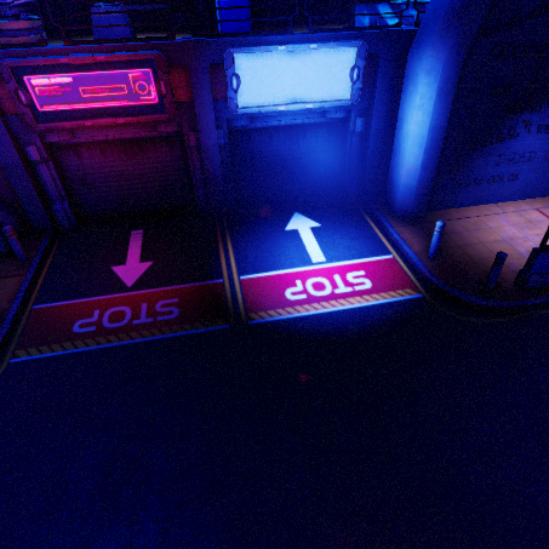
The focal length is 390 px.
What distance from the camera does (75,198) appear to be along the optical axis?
41.8ft

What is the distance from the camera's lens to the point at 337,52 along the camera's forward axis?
1065cm

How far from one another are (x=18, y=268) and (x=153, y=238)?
3.61 m

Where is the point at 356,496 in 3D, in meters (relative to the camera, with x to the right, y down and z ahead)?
(1.30, 3.48, 5.75)

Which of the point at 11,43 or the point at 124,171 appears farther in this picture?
the point at 124,171

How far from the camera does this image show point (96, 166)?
40.4 feet

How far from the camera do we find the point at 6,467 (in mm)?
6421

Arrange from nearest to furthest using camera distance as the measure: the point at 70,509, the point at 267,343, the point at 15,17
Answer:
the point at 70,509 < the point at 267,343 < the point at 15,17

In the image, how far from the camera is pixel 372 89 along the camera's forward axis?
11816 millimetres

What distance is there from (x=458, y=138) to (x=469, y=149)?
0.57 m

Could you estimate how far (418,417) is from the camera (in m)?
6.80

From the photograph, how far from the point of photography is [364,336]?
849 centimetres

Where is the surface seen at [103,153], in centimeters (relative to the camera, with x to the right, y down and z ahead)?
(-508, -355, 1214)

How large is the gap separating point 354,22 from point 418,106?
3.17 m

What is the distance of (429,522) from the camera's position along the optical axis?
212 inches

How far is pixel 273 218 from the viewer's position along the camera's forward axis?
12.9m

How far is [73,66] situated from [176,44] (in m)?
2.48

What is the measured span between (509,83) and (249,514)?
472 inches

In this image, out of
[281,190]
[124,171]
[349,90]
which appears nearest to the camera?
[349,90]

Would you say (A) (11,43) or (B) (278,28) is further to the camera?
(B) (278,28)

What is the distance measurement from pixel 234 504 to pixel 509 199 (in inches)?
493

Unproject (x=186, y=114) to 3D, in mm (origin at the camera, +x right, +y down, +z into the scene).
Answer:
(-2430, -4383, 11304)

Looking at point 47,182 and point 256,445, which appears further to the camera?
point 47,182
